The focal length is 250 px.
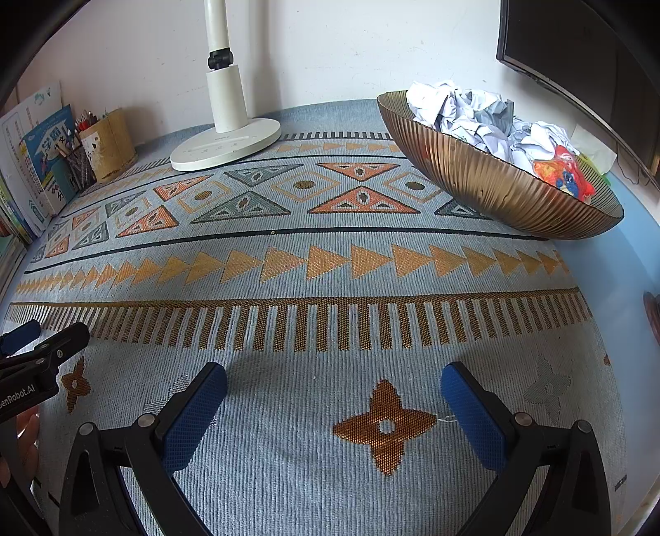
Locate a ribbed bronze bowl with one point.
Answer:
[495,185]

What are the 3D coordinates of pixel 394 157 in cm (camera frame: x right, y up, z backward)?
(6.7, 13.7, -24.6)

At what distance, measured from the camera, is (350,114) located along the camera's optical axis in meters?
0.333

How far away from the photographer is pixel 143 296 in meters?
0.137

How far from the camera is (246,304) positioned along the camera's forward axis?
13.2 centimetres

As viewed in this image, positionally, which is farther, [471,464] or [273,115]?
[273,115]

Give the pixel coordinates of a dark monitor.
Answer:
[578,49]

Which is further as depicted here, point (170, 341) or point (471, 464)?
point (170, 341)

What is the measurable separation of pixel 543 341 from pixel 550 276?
2.52 inches

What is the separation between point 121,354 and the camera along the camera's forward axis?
0.109 meters

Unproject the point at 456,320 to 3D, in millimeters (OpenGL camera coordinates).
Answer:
(65, -19, -123)

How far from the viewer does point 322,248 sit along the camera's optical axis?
6.20 inches

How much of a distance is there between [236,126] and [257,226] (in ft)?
0.751

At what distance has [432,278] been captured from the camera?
0.142 meters

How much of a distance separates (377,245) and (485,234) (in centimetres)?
9.0

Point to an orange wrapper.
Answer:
[561,171]

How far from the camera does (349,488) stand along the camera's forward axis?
0.075m

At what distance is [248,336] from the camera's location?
4.72 inches

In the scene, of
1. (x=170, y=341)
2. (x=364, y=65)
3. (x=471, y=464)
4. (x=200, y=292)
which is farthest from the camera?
(x=364, y=65)

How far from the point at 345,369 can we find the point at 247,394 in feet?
0.151
